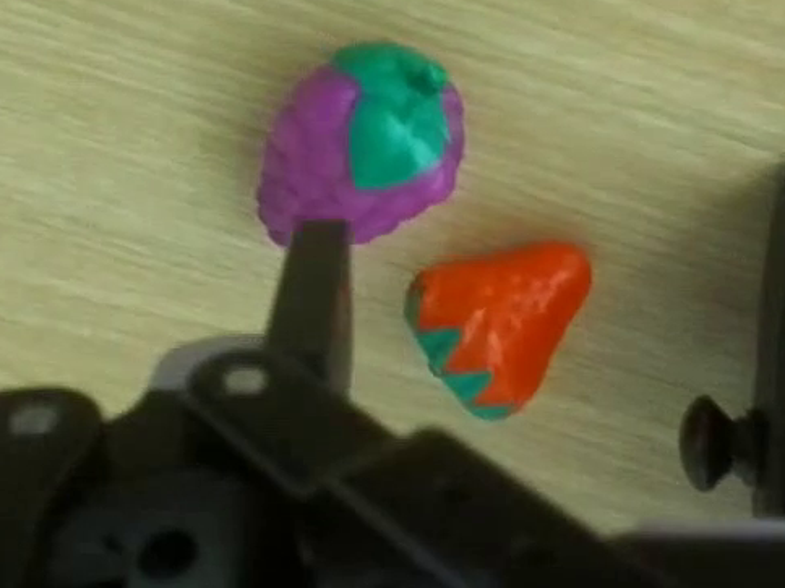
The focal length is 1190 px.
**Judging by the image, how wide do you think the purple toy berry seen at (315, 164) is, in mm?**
Approx. 51 millimeters.

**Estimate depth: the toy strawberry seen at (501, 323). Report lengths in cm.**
Approx. 31.0 centimeters.

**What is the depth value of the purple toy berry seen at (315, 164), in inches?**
Approx. 11.6 inches.

